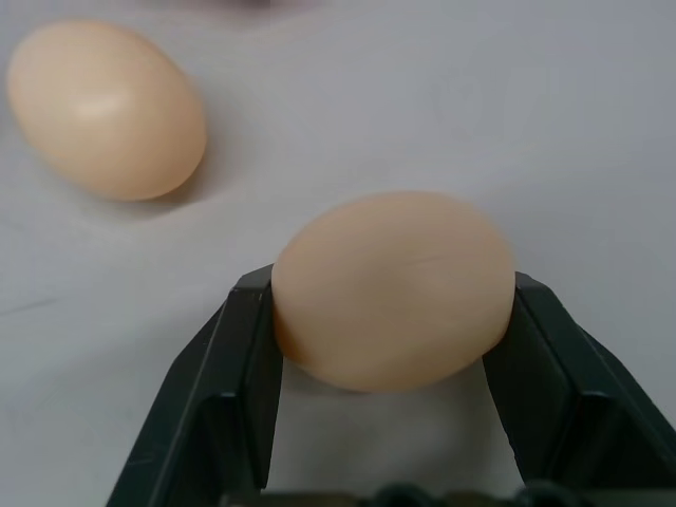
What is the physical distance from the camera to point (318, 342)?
0.074 meters

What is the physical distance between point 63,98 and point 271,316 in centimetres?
6.4

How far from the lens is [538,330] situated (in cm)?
6.9

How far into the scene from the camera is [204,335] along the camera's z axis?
7.2 centimetres

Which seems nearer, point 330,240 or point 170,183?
point 330,240

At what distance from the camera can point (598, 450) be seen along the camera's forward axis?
0.207ft

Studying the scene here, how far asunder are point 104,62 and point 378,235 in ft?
0.234

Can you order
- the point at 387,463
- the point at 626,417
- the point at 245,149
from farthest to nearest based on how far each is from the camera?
the point at 245,149, the point at 387,463, the point at 626,417

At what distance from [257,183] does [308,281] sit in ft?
0.163

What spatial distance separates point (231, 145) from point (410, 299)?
74mm

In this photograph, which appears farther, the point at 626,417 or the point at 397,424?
the point at 397,424

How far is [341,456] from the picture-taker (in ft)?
0.282

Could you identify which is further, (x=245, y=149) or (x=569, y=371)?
(x=245, y=149)

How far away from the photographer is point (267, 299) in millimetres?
79

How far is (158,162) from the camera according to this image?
0.095 m

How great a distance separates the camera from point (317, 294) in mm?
73

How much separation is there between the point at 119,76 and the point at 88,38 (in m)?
0.014

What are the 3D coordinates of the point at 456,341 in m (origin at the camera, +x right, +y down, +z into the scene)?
(0.021, 0.015, 0.073)

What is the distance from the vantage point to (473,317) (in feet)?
0.237

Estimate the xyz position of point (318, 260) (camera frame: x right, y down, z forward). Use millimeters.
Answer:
(-3, 1, 75)

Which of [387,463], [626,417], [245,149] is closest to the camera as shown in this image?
[626,417]

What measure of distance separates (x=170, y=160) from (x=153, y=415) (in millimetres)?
59

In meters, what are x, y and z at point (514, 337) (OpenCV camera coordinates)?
(0.032, 0.015, 0.076)
